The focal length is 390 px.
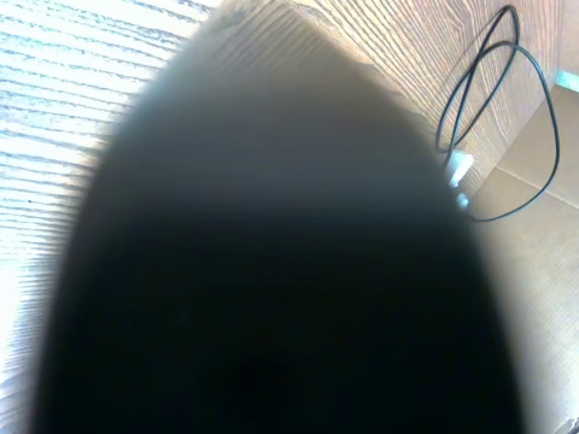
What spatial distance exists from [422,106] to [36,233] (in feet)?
1.340

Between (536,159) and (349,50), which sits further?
(536,159)

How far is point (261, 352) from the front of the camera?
246 mm

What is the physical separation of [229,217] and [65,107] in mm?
110

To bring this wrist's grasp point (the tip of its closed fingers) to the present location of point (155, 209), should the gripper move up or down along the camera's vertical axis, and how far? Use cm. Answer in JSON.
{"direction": "up", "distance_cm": 3.8}

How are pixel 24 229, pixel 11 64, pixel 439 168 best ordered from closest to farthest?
pixel 11 64 → pixel 24 229 → pixel 439 168

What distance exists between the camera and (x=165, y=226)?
0.227 metres

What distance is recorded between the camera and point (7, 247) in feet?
0.606

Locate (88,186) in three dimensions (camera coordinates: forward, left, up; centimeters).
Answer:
(20.0, 10.7, 1.6)

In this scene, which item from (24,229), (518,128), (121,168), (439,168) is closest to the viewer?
(24,229)

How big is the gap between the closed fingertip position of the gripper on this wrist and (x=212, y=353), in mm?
156

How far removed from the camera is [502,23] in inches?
19.11

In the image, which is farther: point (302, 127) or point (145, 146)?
point (302, 127)

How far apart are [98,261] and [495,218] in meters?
0.965

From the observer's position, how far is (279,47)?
9.61 inches

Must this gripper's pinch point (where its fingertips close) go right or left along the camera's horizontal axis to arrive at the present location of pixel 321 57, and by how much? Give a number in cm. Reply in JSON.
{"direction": "right", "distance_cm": 3.1}

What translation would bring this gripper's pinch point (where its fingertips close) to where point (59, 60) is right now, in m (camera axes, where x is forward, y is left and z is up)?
(0.062, 0.088, 0.100)

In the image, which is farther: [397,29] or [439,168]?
[439,168]

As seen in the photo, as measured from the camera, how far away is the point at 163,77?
0.647 ft

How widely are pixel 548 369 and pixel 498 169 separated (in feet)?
1.507

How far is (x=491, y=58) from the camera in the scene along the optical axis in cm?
52.6

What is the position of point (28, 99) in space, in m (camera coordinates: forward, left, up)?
(0.156, 0.110, 0.050)

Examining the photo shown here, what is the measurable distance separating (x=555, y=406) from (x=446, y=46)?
0.866 m

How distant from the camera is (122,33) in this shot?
17.0 cm

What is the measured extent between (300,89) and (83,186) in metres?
0.161

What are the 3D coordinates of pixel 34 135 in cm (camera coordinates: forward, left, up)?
(16.5, 11.4, 3.6)

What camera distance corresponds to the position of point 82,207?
0.205m
